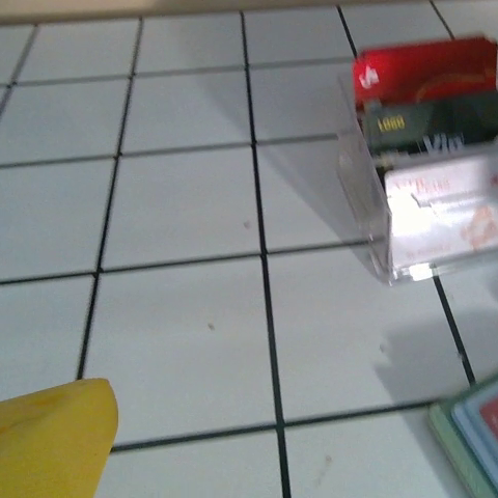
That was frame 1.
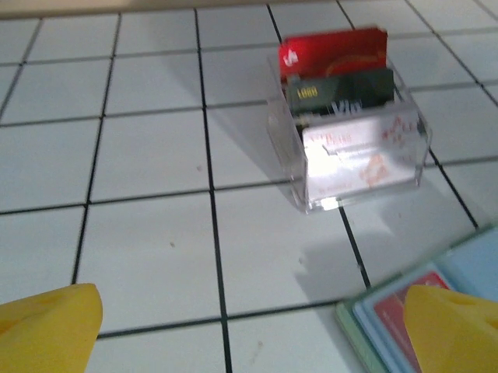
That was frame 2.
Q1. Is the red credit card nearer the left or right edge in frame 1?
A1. right

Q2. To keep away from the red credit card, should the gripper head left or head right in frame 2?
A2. left

